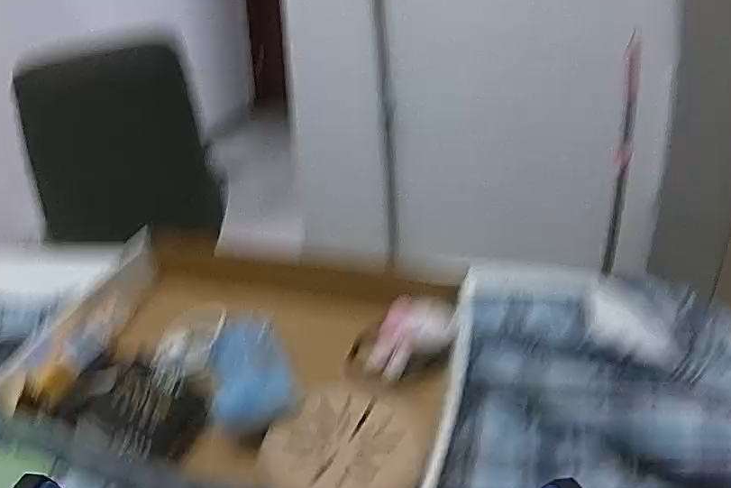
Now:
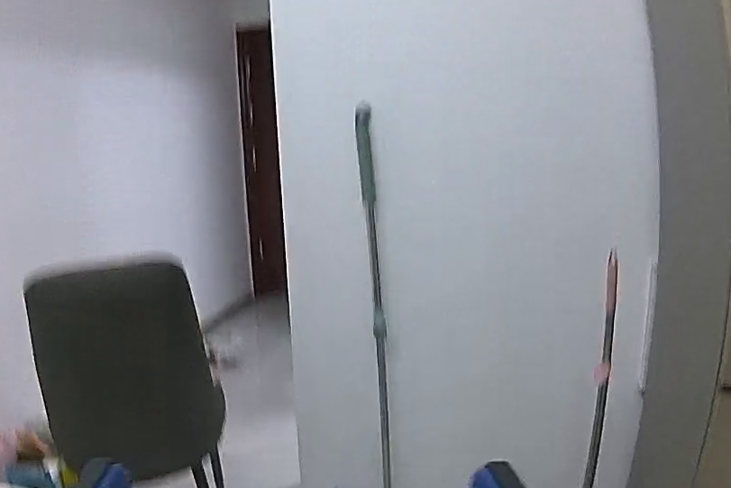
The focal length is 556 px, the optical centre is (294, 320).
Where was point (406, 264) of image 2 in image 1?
[413, 48]
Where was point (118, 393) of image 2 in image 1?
[113, 179]
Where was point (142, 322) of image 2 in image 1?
[137, 101]
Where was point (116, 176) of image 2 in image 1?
out of view
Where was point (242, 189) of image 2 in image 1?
[239, 4]
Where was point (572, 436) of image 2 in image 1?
[585, 238]
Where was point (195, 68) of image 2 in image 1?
out of view
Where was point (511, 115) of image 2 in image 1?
out of view
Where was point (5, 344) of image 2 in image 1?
out of view
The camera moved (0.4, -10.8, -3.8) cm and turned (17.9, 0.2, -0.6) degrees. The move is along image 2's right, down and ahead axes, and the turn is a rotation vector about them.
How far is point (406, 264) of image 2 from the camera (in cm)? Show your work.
Same point in image 1: (413, 48)
Lens distortion: too large to triangulate
Depth ≈ 135.9 cm
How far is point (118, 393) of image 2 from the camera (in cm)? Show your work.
Same point in image 1: (113, 179)
Lens distortion: too large to triangulate
Depth ≈ 114.8 cm
